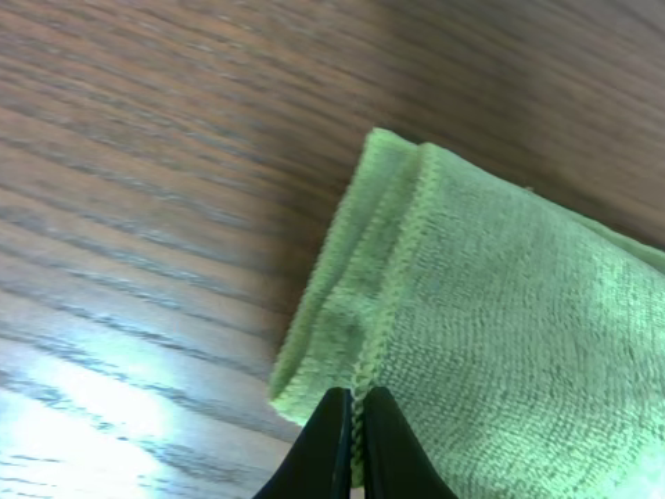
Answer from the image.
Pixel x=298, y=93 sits 5.9 inches from the camera.
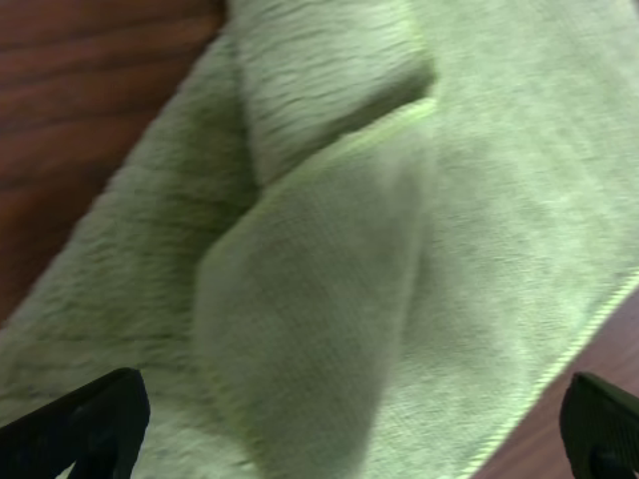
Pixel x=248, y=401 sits 4.1 inches from the camera.
